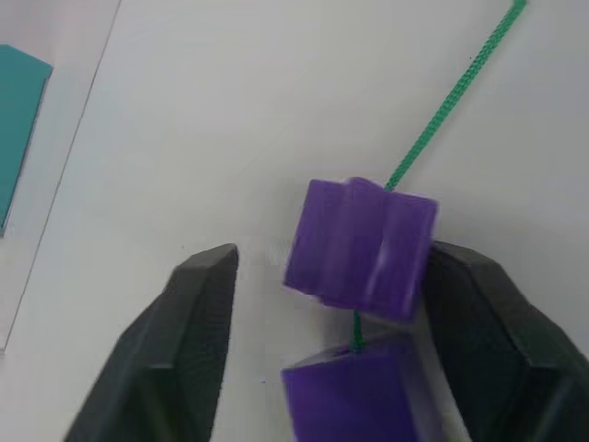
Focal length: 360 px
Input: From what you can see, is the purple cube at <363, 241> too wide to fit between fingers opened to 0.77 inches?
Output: Yes.
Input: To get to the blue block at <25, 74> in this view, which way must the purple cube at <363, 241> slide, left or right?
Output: Left.
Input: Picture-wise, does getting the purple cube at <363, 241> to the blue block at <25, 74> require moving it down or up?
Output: Up.
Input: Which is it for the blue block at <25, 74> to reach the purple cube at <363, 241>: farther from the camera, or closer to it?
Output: Closer.
